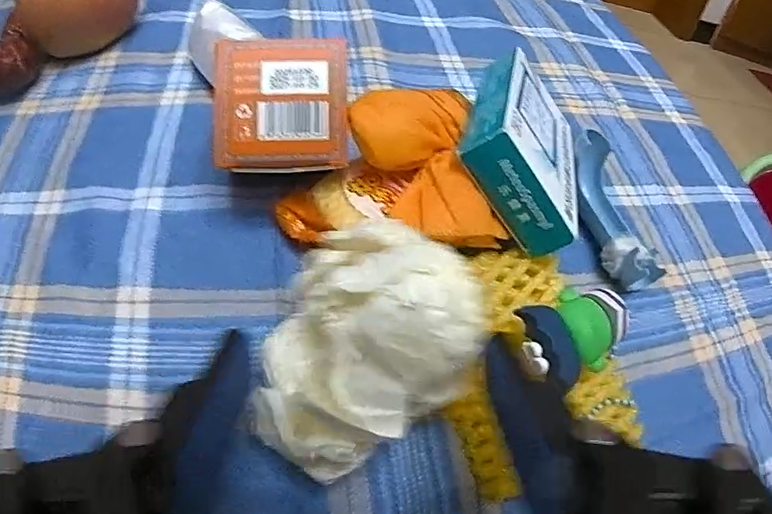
Question: Let's figure out how wide the orange box is. Answer in mm. Roughly is fine. Number only.
Answer: 42

Question: the depth at the orange box in mm? Roughly is fine. Number only.
Answer: 146

